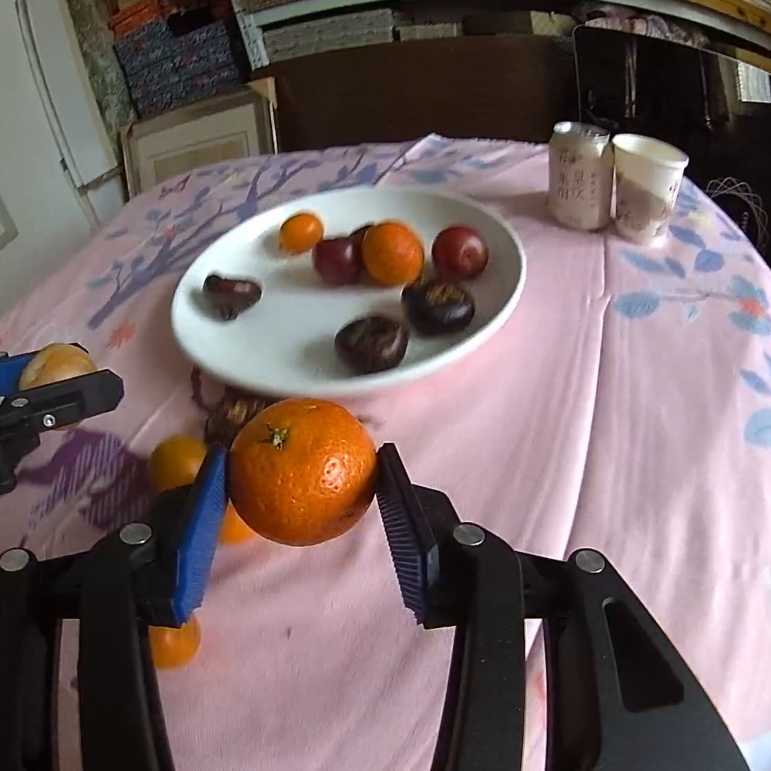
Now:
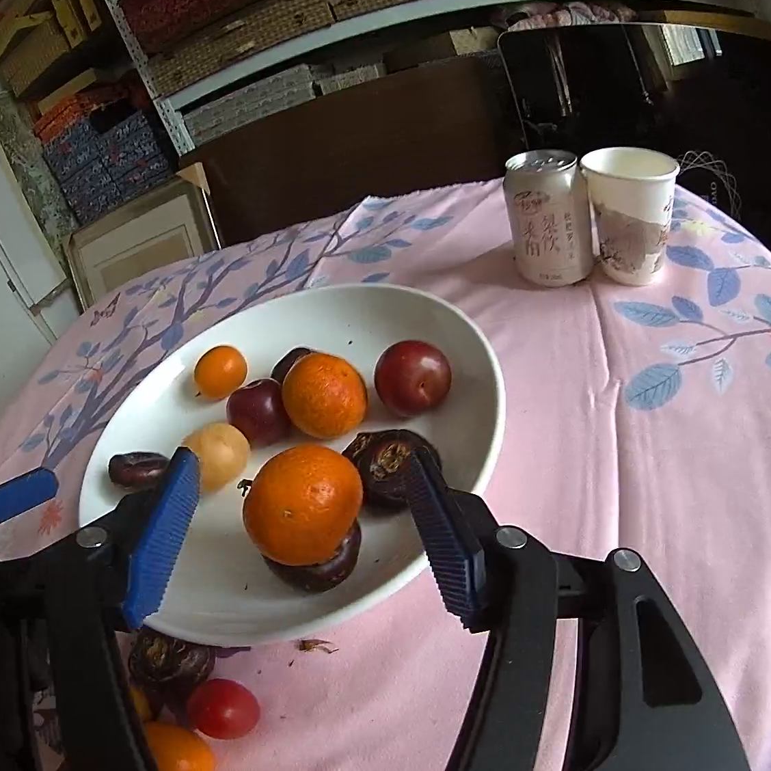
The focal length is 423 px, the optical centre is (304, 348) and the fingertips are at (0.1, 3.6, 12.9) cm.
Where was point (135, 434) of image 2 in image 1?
[225, 267]
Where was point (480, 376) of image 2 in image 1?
[509, 260]
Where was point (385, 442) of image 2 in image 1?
[436, 284]
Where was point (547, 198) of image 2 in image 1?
[580, 157]
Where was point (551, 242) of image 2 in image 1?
[577, 192]
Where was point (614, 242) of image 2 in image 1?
[626, 204]
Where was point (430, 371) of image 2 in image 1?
[474, 248]
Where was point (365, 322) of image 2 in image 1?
[426, 213]
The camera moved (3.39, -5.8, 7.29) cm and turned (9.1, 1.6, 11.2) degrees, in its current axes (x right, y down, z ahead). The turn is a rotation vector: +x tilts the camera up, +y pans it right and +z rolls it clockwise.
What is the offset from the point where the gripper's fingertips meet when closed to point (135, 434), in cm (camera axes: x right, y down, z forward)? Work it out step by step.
In image 1: (225, 267)
Lens distortion: too large to triangulate
Depth by eye ≈ 28.2 cm
Right of the camera ≈ -12.1 cm
Down from the camera ≈ 6.2 cm
From the fingertips = (right, down, depth) - fingertips = (-12.1, 6.2, 28.2) - (0.1, 3.6, 12.9) = (-12.2, 2.6, 15.3) cm
Between the fingers? no
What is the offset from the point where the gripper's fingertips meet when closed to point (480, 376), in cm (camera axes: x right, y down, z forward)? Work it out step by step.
In image 1: (509, 260)
Lens distortion: too large to triangulate
Depth by eye ≈ 19.7 cm
Right of the camera ≈ 8.8 cm
Down from the camera ≈ 1.4 cm
From the fingertips = (right, down, depth) - fingertips = (8.8, 1.4, 19.7) - (0.1, 3.6, 12.9) = (8.7, -2.2, 6.8) cm
Between the fingers? no
